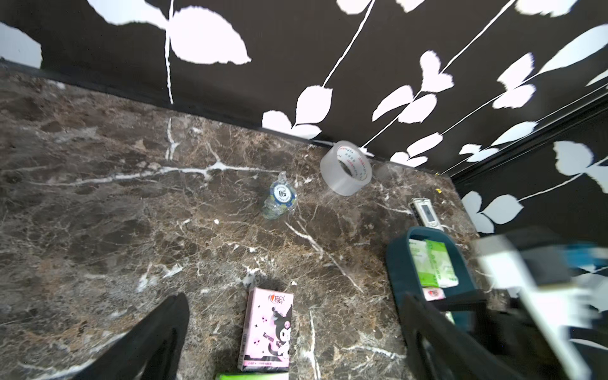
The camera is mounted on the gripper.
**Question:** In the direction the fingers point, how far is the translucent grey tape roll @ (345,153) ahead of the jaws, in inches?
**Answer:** 15.0 in

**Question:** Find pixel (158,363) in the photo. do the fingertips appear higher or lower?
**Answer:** Higher

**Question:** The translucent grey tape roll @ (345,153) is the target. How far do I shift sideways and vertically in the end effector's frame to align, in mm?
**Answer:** Right by 102 mm / down by 66 mm

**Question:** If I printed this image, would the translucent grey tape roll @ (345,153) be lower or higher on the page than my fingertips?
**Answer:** Higher

